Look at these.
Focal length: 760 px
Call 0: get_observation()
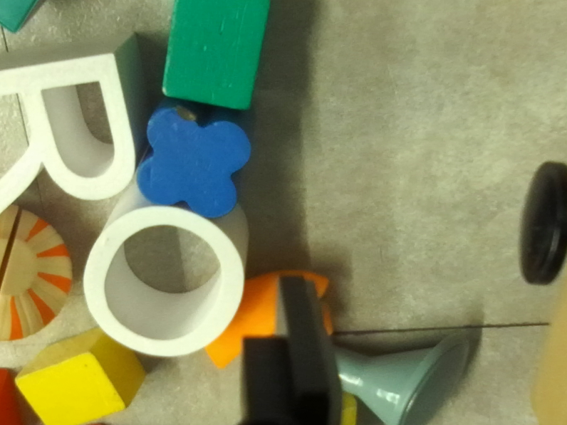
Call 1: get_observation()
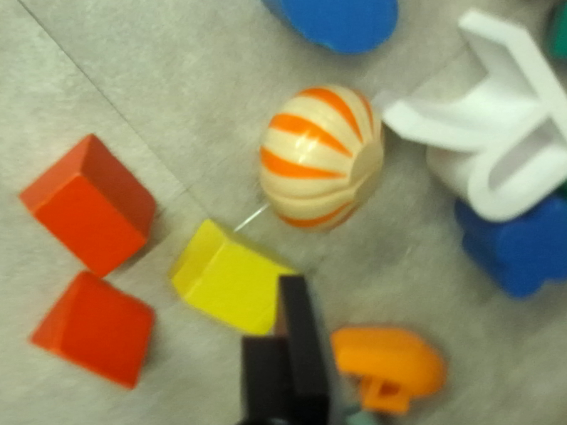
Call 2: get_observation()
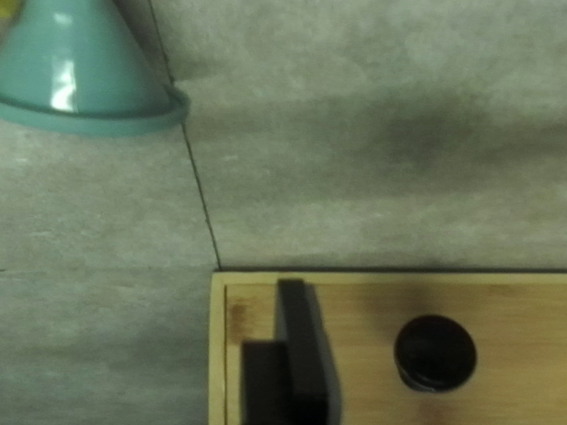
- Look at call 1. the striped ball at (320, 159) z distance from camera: 275 mm
